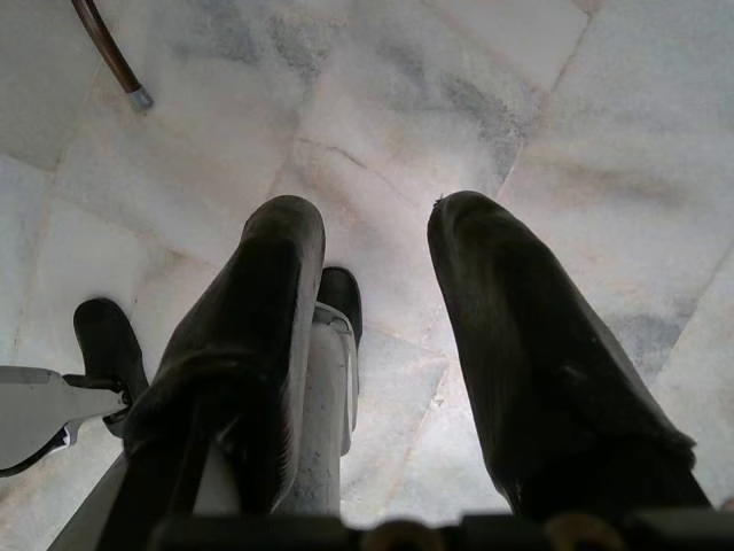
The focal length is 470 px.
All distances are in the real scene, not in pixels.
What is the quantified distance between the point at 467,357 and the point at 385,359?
0.544 metres

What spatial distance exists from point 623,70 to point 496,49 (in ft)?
0.582

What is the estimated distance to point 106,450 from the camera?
62.2 centimetres

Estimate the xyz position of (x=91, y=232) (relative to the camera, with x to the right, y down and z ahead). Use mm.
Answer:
(-364, -46, 599)

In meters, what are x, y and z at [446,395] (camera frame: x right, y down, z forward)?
(0.111, 0.175, 0.620)

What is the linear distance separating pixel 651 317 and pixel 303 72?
587mm

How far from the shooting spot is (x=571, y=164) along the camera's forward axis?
0.612m

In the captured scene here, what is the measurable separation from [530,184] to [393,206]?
7.38 inches

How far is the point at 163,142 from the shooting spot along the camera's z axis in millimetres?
598

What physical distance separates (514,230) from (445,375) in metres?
0.568

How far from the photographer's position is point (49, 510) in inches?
24.68

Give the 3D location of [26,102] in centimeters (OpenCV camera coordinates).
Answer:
(-44.7, -21.7, 59.6)

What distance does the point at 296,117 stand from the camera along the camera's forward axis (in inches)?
23.53

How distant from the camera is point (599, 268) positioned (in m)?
0.626

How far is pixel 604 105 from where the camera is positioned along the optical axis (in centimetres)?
60.8

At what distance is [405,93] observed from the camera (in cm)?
59.9

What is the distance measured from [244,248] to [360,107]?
0.557 metres

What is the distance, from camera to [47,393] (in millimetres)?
401
